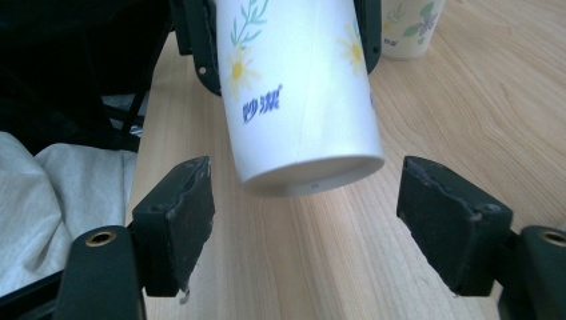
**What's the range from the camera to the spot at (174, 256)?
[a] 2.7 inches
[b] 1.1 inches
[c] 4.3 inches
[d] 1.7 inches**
[a] 2.7 inches

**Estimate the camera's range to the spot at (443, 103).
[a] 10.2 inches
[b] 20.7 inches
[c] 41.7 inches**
[a] 10.2 inches

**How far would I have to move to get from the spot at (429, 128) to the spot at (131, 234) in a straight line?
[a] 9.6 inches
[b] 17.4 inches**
[a] 9.6 inches

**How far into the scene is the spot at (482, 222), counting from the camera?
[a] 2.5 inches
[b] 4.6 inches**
[a] 2.5 inches

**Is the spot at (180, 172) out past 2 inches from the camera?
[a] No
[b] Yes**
[b] Yes

